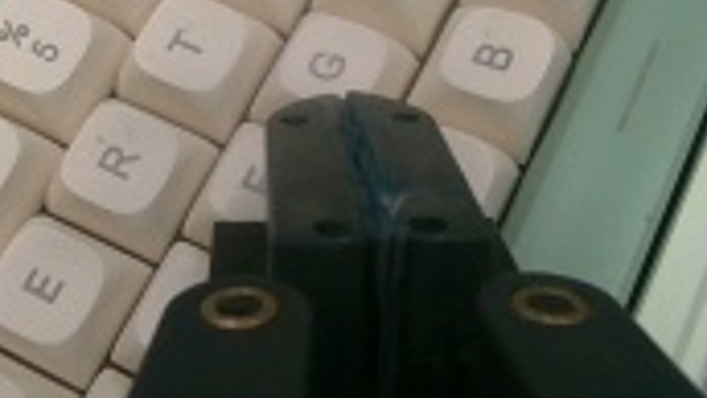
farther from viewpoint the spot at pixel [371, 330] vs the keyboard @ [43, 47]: The keyboard @ [43, 47].
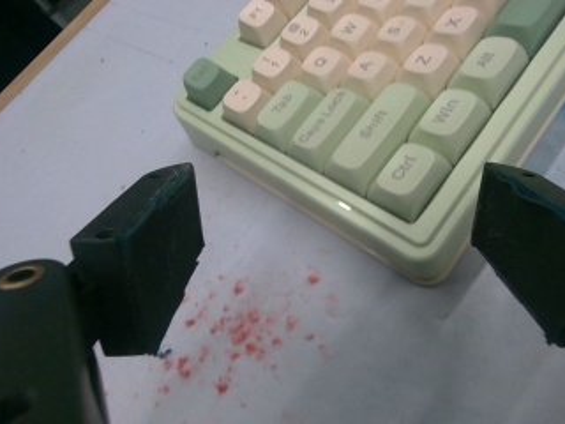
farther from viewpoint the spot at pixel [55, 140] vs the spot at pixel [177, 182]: The spot at pixel [55, 140].
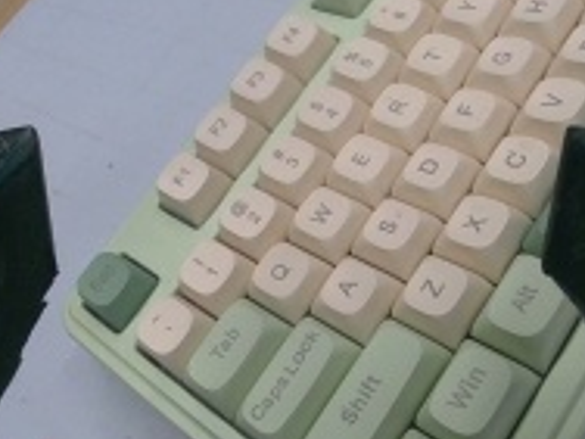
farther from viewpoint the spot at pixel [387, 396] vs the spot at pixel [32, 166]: The spot at pixel [387, 396].
